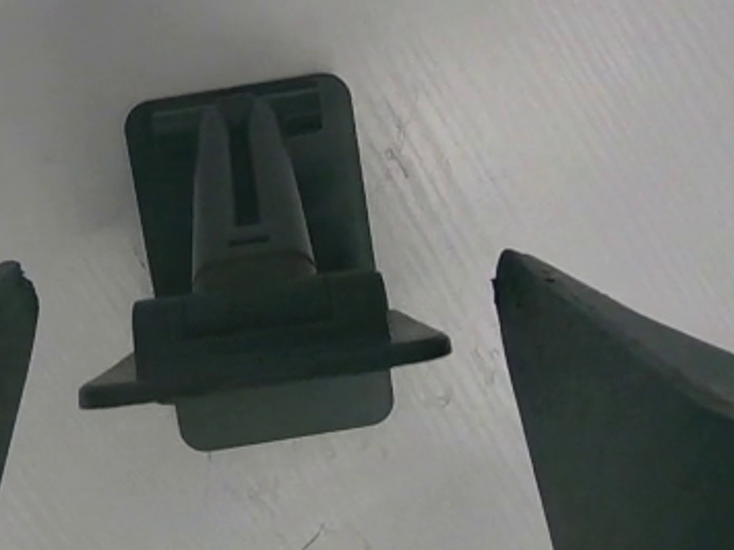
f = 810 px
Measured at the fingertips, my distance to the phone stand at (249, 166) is 2.3 in.
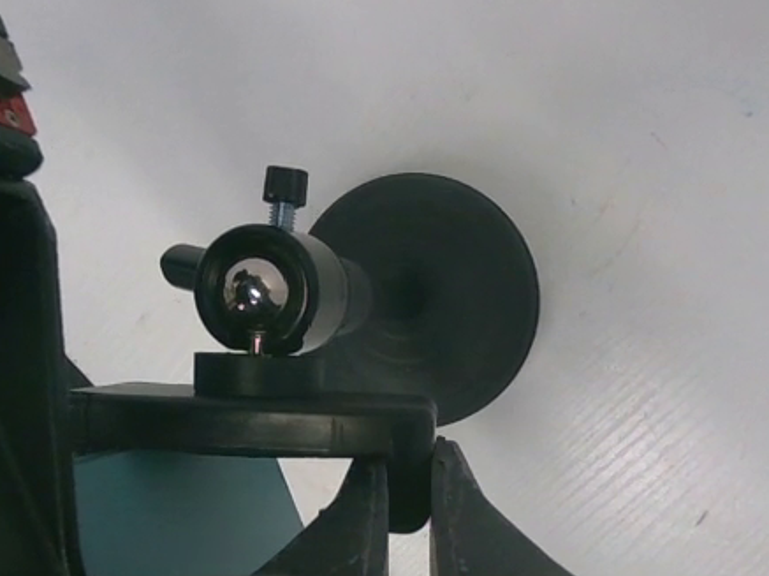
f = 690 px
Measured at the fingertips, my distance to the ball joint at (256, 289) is 1.9 in.
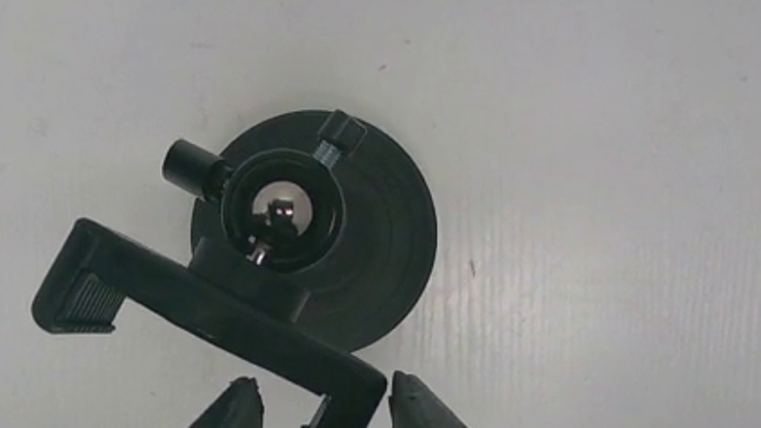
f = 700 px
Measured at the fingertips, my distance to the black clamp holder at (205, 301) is 1.2 in.
